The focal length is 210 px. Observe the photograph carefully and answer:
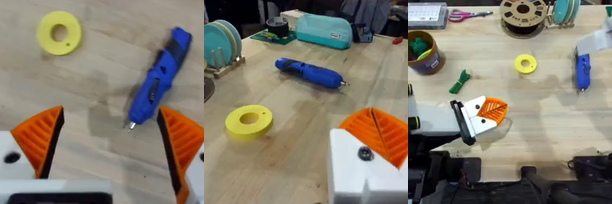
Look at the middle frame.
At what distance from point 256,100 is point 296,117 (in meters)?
0.112

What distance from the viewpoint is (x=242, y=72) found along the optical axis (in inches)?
23.63

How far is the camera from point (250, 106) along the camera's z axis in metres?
0.445

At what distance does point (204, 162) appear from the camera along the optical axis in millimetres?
346

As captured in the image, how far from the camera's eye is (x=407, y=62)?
0.676 metres

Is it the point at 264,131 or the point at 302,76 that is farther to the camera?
the point at 302,76

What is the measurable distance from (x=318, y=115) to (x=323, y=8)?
155.8cm

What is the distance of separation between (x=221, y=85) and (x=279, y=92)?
14.9 centimetres

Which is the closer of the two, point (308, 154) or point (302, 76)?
point (308, 154)

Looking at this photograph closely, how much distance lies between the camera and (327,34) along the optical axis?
0.752 m

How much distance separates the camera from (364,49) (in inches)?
29.94

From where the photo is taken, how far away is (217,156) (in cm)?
35.6

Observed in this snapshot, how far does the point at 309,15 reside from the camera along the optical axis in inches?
31.20

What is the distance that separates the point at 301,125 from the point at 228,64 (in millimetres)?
318

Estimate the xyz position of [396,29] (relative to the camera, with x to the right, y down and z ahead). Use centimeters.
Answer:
(79.6, -63.7, 176.1)

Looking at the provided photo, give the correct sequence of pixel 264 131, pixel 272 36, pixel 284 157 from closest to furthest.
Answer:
pixel 284 157 → pixel 264 131 → pixel 272 36

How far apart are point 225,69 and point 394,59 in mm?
537

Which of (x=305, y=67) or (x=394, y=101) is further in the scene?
(x=305, y=67)

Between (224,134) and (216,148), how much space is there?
0.111 ft

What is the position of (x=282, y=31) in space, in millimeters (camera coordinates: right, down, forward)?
(-88, -270, 809)

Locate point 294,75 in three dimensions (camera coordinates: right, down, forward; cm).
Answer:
(-3.2, -7.5, 58.9)

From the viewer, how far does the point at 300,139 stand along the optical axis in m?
0.386

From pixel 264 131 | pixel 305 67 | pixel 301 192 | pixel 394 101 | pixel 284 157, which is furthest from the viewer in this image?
pixel 305 67
